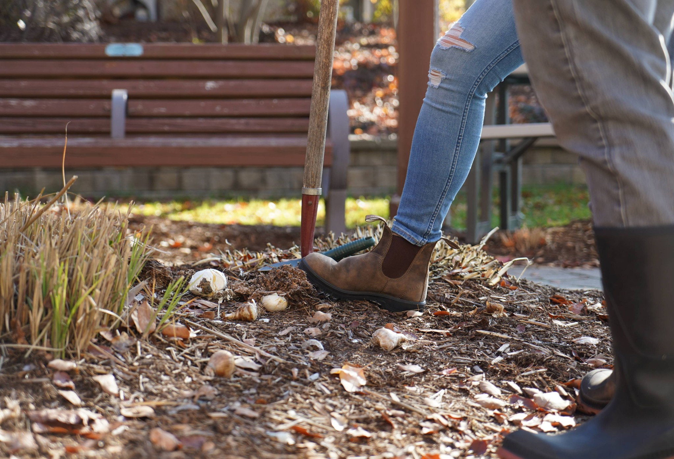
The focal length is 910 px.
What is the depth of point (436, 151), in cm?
182.8
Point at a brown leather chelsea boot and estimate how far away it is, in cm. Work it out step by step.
Location: (376, 273)
Edge pixels: (307, 274), (457, 247)
Size in the image = √((457 − 307)² + (274 − 247)²) = 152 px
Actual size ≈ 32.0 cm
Distance from the camera = focal length × actual size ÷ size in the image = 910 × 32.0 ÷ 152 = 191.6 cm
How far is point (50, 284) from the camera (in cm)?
157.3
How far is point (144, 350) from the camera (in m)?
1.652
